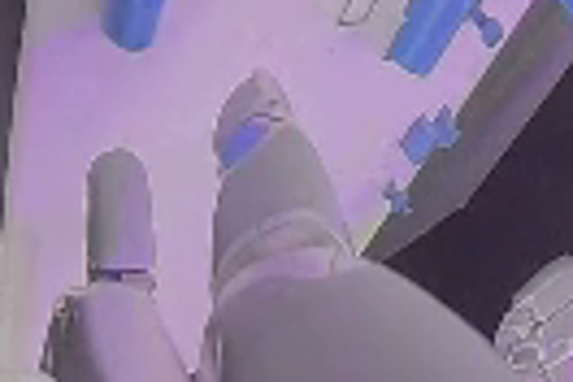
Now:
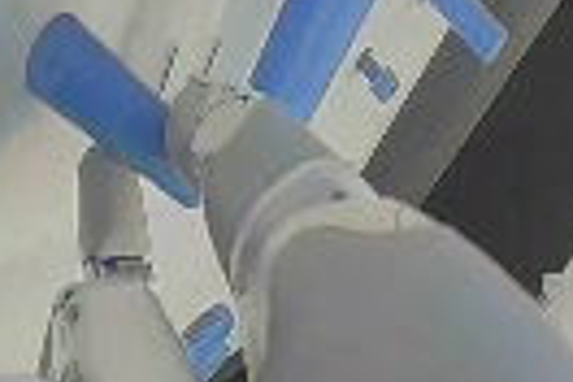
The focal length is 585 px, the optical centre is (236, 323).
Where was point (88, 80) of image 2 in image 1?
moved
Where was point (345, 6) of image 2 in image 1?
out of view
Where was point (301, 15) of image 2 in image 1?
out of view
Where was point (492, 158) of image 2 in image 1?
[564, 122]
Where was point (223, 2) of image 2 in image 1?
out of view
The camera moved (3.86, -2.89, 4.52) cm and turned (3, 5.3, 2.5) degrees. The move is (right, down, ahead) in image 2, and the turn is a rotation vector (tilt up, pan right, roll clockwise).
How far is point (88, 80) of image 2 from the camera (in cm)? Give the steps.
Match in image 1: it moved, so can't triangulate
Estimated depth ≈ 12.3 cm
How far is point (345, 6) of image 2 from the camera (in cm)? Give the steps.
Match in image 1: out of view, so can't triangulate
Estimated depth ≈ 16.1 cm
